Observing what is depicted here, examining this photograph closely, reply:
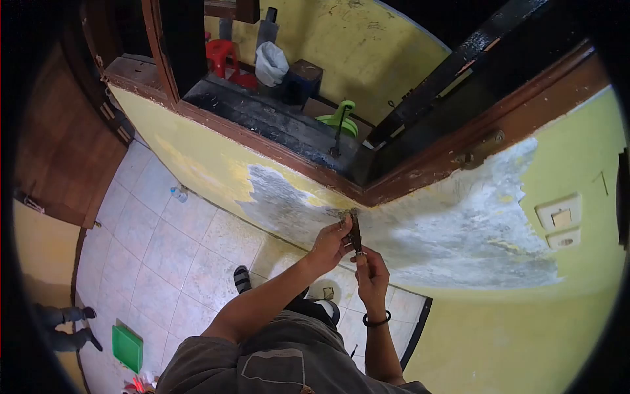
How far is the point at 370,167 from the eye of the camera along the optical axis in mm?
360

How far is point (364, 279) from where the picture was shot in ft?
1.264

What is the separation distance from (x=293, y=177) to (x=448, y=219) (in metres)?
0.294

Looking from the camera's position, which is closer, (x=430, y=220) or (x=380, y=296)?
(x=430, y=220)

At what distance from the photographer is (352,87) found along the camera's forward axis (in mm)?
1544

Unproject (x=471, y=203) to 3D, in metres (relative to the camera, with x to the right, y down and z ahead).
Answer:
(0.207, 0.007, 0.227)

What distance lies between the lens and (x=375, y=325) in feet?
1.207

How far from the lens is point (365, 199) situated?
0.361 m

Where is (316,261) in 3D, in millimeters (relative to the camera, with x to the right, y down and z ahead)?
(-14, 128, 396)

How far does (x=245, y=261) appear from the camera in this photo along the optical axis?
4.067ft

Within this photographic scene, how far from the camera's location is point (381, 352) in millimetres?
346

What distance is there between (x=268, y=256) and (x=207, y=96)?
1190 mm

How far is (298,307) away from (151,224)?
125.9cm

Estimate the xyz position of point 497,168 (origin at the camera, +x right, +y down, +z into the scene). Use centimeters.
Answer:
(18.8, -3.2, 15.5)

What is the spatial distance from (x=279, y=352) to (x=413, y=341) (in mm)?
1745

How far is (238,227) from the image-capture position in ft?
4.257

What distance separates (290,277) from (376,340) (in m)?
0.248

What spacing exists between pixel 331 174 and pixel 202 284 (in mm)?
1298

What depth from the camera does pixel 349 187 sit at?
35.2cm
